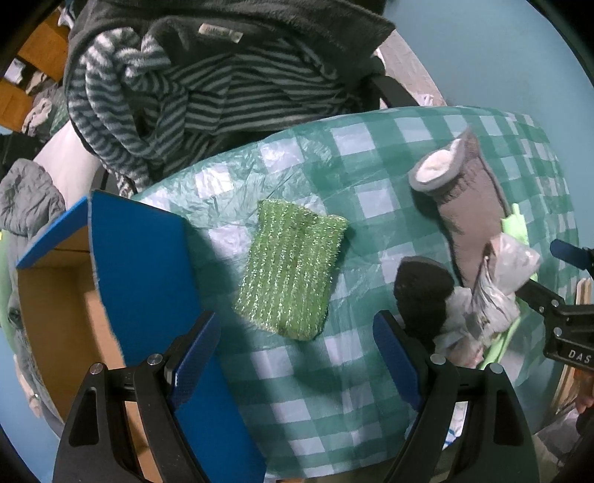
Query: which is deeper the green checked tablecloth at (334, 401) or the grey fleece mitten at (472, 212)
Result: green checked tablecloth
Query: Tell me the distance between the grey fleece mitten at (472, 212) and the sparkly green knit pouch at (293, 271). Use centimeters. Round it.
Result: 15
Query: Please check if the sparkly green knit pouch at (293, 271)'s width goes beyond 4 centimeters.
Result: Yes.
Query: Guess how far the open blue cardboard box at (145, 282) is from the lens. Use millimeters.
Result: 124
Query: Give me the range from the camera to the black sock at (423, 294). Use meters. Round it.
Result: 0.15
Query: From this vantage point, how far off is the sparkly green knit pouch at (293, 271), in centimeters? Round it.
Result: 18
